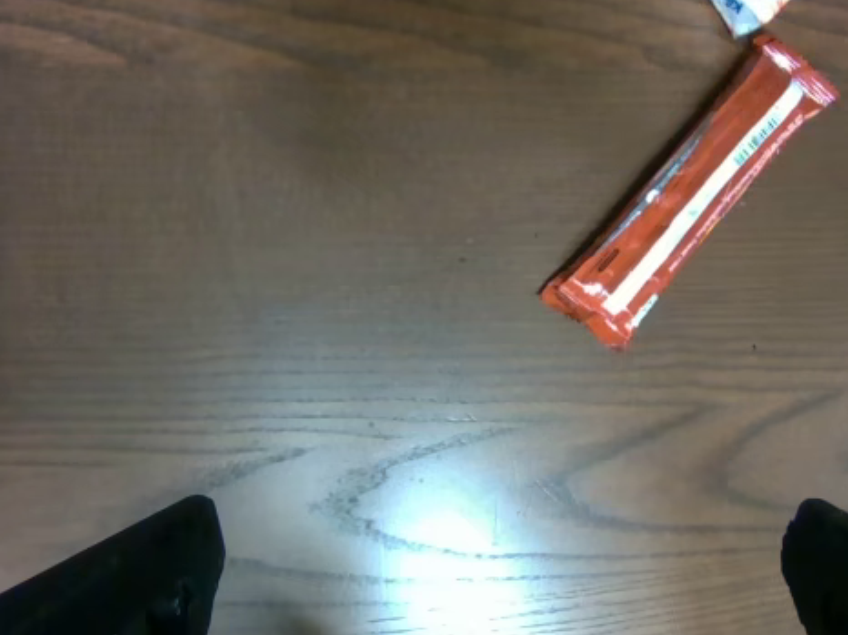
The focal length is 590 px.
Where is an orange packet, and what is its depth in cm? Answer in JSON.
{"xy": [606, 292], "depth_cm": 29.6}
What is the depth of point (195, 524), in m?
0.093
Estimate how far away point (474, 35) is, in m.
0.284
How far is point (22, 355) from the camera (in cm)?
25.8
